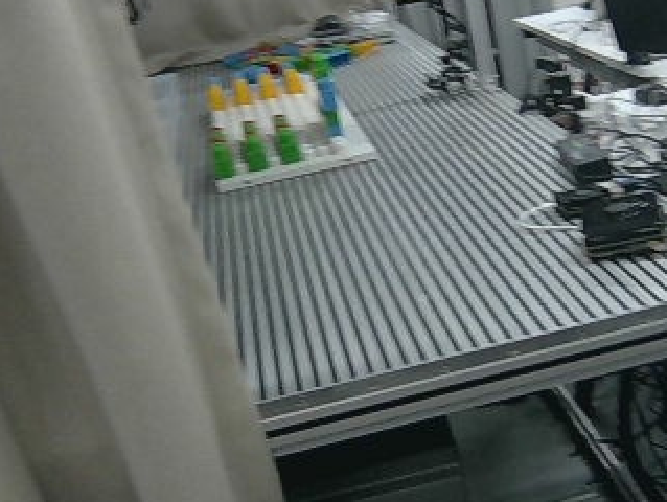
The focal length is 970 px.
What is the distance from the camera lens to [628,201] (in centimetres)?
119.1

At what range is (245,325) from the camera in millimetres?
1169

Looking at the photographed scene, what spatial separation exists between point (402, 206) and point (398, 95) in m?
0.706

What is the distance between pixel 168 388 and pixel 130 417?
37 millimetres

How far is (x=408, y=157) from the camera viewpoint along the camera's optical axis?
167.5 centimetres

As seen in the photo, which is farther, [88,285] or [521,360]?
[521,360]

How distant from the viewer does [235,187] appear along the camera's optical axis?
169.5cm

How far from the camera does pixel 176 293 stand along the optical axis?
73.0 centimetres

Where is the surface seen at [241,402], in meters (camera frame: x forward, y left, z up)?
(0.779, 0.072, -0.119)

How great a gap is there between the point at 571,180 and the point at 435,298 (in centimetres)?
39.8

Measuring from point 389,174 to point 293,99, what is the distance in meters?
0.351

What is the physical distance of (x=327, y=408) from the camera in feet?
3.240

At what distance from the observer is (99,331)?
2.296ft

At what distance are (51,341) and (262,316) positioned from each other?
45.4 centimetres

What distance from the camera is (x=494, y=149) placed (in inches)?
64.37

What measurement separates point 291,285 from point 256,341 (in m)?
0.153

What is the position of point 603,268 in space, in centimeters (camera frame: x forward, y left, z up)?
(111.6, -31.5, -2.1)

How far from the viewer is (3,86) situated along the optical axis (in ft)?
2.094

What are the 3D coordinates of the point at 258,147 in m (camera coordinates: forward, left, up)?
(1.704, 0.130, 0.181)
